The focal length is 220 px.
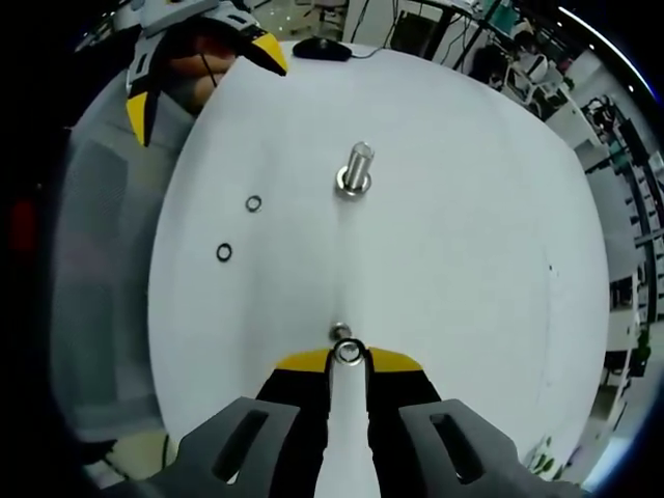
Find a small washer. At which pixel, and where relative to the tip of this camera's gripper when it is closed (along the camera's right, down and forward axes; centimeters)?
(350,352), offset (0.2, -0.1, 0.2)

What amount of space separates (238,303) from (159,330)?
110 mm

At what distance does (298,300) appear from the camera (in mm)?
198

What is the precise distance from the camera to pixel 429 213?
0.767 feet

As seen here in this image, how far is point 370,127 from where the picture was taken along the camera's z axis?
252 mm

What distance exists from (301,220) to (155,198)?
0.685ft

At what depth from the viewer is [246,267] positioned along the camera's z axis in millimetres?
198

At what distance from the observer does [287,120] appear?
24.1 centimetres

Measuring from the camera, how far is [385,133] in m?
0.253

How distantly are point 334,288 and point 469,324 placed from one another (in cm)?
16.1

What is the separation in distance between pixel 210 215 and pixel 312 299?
0.463 ft

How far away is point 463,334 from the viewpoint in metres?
0.209

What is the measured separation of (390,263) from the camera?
0.216 m

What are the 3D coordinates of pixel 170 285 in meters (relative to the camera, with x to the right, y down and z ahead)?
(-0.181, 0.034, 0.183)

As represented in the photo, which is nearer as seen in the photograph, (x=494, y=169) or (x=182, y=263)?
(x=182, y=263)

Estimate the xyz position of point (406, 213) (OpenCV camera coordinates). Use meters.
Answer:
(0.072, -0.044, 0.230)

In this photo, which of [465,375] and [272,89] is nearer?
[465,375]

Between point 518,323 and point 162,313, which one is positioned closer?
point 162,313
